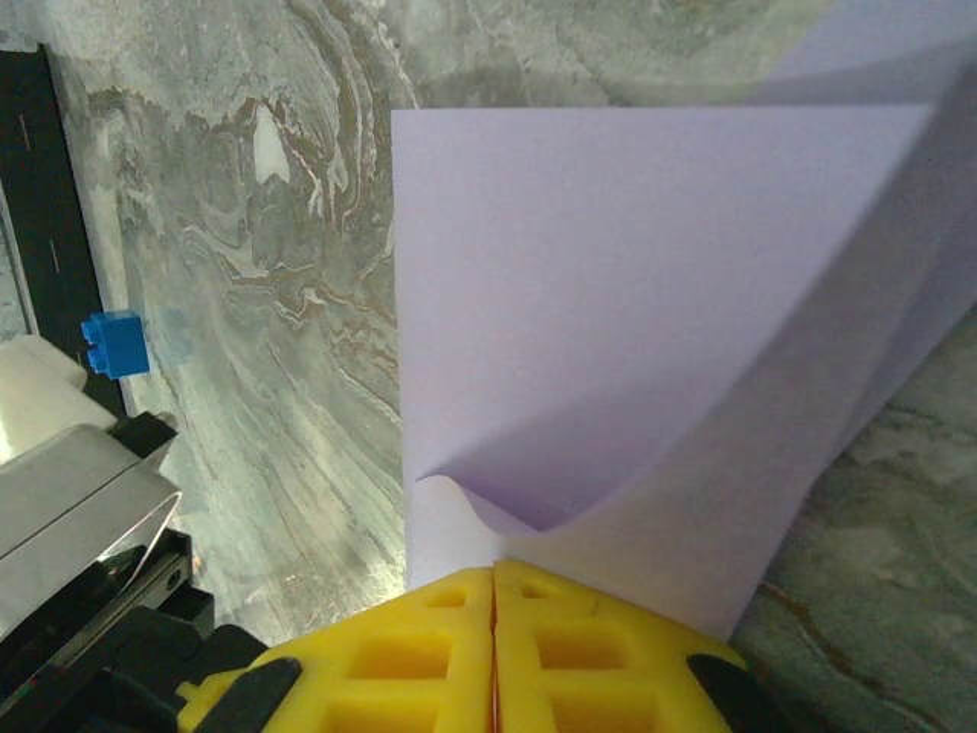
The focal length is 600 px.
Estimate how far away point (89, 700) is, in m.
0.132
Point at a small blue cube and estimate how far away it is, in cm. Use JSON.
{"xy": [116, 355], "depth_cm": 31.8}
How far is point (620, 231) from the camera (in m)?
0.066
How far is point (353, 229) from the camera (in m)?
0.116
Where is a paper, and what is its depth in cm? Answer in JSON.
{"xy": [660, 306], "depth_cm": 6.4}
